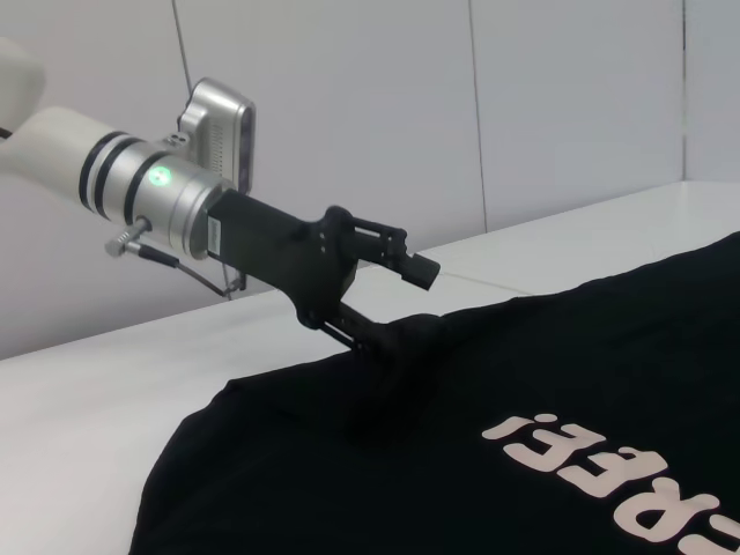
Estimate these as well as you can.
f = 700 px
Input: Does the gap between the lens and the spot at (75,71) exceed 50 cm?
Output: yes
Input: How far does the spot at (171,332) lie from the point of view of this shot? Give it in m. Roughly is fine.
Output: About 0.71 m from the camera.
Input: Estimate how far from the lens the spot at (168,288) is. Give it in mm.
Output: Maybe 838 mm.
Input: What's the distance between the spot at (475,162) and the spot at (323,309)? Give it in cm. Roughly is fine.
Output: It's about 62 cm.
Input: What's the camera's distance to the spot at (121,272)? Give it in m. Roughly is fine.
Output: I'd estimate 0.81 m.
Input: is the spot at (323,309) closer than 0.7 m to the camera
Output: yes
